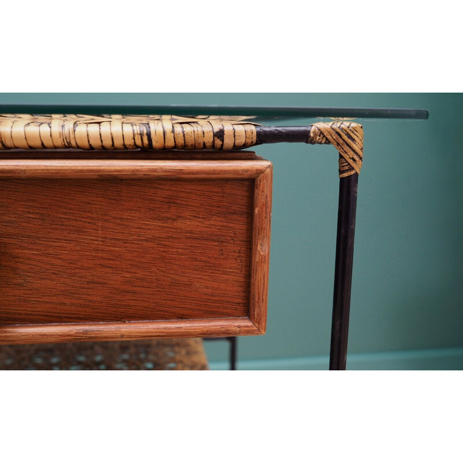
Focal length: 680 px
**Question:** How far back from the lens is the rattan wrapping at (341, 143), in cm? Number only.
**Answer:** 53.9

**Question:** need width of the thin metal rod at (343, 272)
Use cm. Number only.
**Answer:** 1.3

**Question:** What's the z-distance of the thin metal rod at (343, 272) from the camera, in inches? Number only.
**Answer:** 22.4

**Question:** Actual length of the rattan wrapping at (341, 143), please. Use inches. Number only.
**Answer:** 1.9

